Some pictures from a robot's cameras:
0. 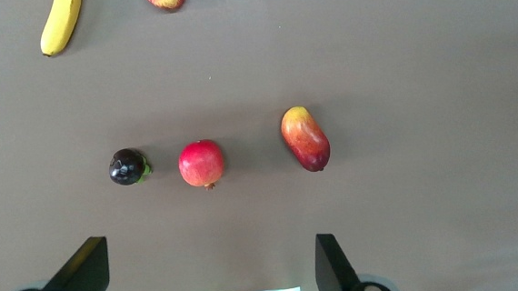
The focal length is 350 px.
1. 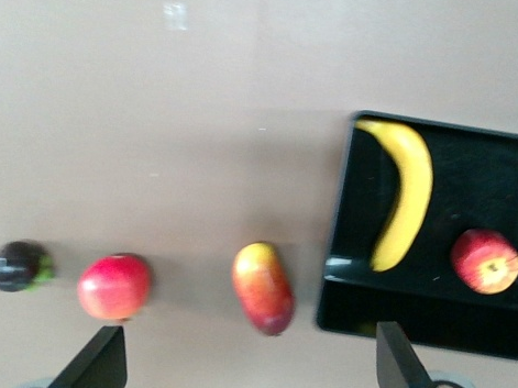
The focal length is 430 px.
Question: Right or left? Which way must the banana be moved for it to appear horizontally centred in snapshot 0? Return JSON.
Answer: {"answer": "right"}

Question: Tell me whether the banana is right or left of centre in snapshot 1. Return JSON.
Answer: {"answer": "right"}

